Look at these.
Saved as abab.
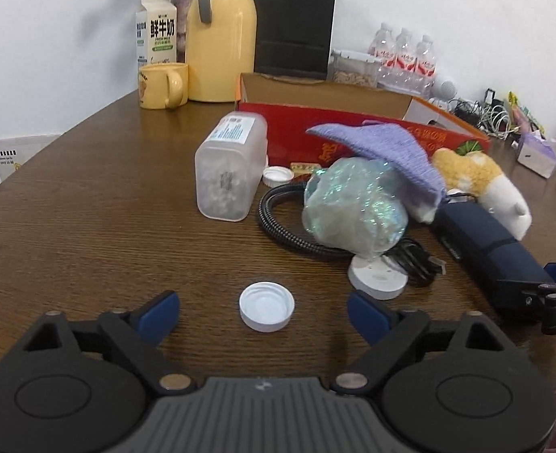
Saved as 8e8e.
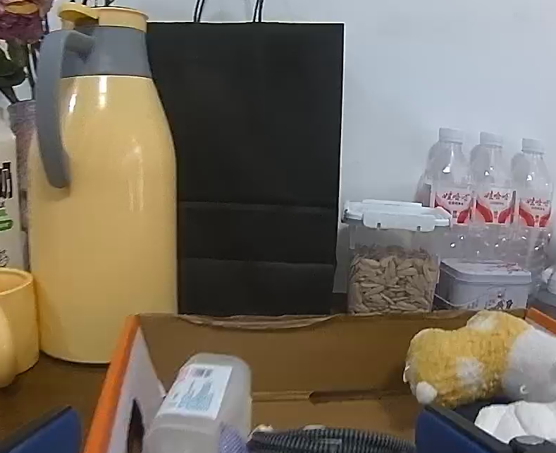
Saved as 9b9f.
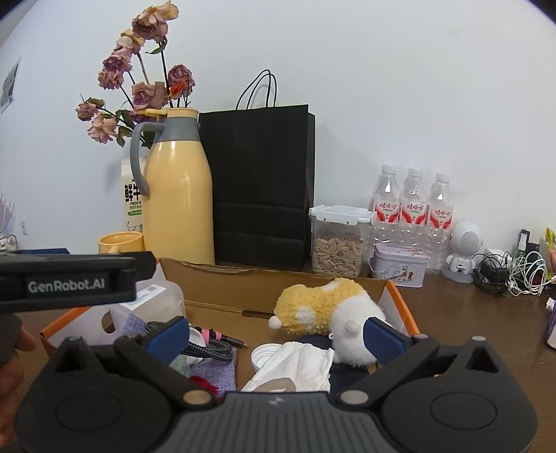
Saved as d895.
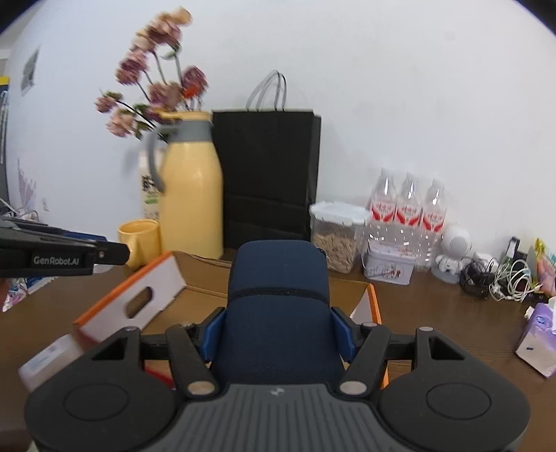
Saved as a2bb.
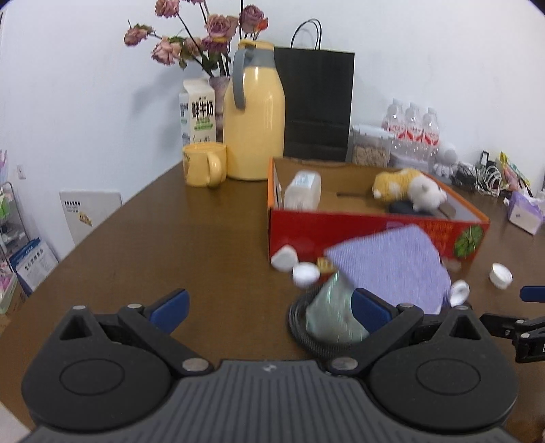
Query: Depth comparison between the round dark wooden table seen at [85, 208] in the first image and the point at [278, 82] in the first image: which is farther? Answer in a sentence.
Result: From the camera's viewpoint, the farther of the round dark wooden table seen at [85, 208] in the first image and the point at [278, 82] in the first image is the point at [278, 82] in the first image.
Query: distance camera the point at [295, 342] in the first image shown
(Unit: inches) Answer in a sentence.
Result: The range from the camera to the point at [295, 342] in the first image shown is 6.1 in.
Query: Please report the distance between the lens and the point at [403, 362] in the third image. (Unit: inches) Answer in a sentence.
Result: Looking through the camera, the point at [403, 362] in the third image is about 2.6 in away.
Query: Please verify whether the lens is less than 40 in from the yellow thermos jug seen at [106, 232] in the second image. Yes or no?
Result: yes
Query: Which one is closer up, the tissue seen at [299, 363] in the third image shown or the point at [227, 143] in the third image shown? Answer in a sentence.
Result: Measured from the camera, the closer of the tissue seen at [299, 363] in the third image shown and the point at [227, 143] in the third image shown is the tissue seen at [299, 363] in the third image shown.
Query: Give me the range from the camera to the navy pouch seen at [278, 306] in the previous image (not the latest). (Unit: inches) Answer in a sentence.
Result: Along the camera's viewing axis, the navy pouch seen at [278, 306] in the previous image (not the latest) is 4.6 in out.
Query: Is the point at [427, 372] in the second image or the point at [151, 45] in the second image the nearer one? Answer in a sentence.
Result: Looking at the point at [427, 372] in the second image and the point at [151, 45] in the second image, the camera sits closer to the point at [427, 372] in the second image.
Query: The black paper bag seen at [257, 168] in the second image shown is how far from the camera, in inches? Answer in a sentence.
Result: The depth at the black paper bag seen at [257, 168] in the second image shown is 22.1 in.
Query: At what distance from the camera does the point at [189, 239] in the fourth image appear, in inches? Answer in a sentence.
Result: The point at [189, 239] in the fourth image lies at roughly 19.3 in from the camera.
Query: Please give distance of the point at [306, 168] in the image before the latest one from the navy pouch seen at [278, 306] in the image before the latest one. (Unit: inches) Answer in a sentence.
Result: Between the point at [306, 168] in the image before the latest one and the navy pouch seen at [278, 306] in the image before the latest one, the distance is 17.0 in.
